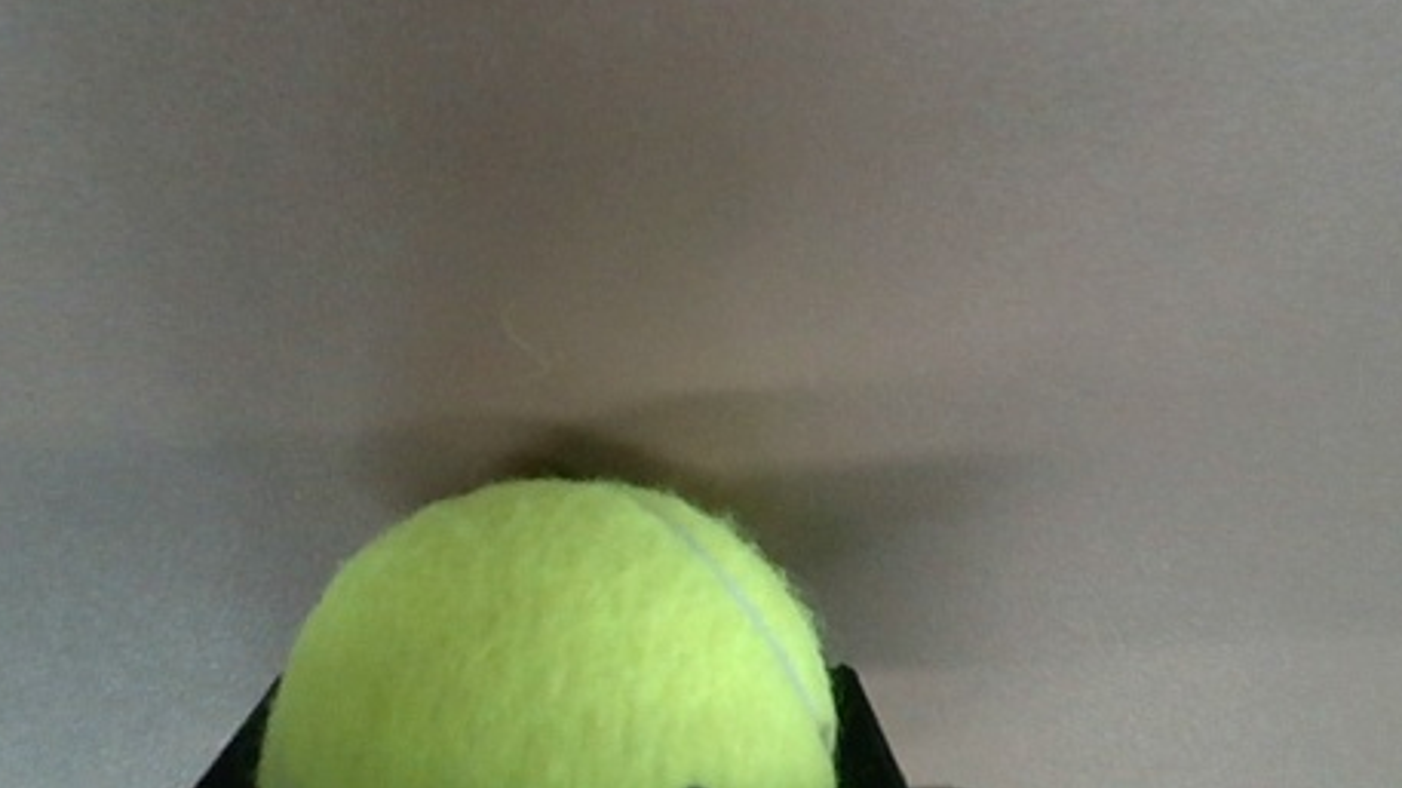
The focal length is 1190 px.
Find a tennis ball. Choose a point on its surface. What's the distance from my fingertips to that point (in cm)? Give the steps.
Where the fingertips would meet: pixel (567, 715), depth ≈ 16.4 cm
Tennis ball: pixel (547, 771), depth ≈ 10.9 cm
Ahead = object depth − fingertip depth = 10.9 − 16.4 = -5.5 cm
Right of the fingertips ≈ 0.2 cm
Down from the fingertips ≈ -1.5 cm
Straight-line distance = √(ahead² + right² + down²) = √((-5.5)² + 0.2² + (-1.5)²) = 5.7 cm
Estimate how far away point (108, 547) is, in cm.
16.0
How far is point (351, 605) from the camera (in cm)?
12.4
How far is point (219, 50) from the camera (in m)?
0.124
